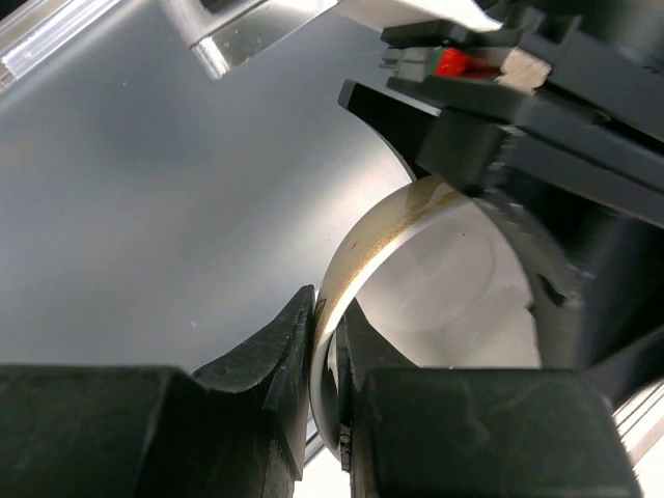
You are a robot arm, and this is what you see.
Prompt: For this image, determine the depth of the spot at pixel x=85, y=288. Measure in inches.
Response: 15.4

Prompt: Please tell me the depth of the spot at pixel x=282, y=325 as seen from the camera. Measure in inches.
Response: 4.1

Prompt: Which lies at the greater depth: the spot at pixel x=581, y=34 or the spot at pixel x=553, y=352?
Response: spot at pixel x=553, y=352

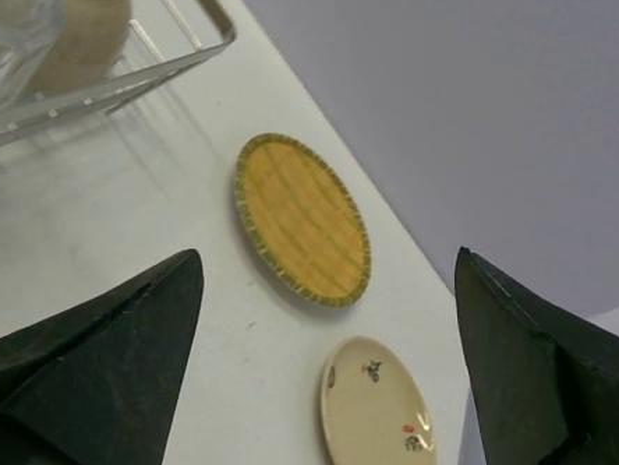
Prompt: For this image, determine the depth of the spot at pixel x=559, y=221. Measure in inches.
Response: 25.0

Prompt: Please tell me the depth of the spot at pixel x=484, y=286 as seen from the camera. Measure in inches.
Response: 4.6

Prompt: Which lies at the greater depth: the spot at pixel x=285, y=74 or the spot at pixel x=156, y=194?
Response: spot at pixel x=285, y=74

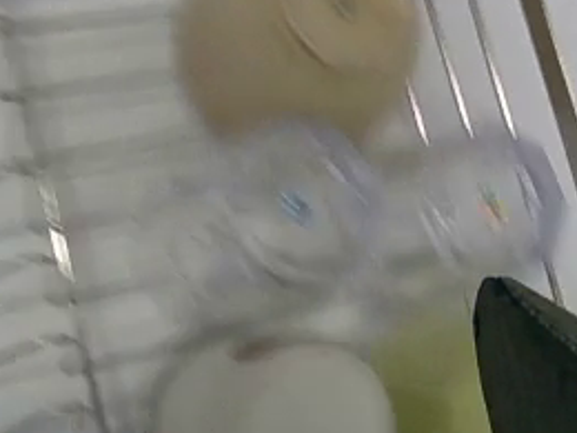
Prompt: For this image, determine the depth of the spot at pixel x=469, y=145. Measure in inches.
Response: 13.8

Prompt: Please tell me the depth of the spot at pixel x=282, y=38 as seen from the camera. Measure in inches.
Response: 14.0

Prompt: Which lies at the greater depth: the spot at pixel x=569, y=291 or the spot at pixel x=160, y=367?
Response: spot at pixel x=569, y=291

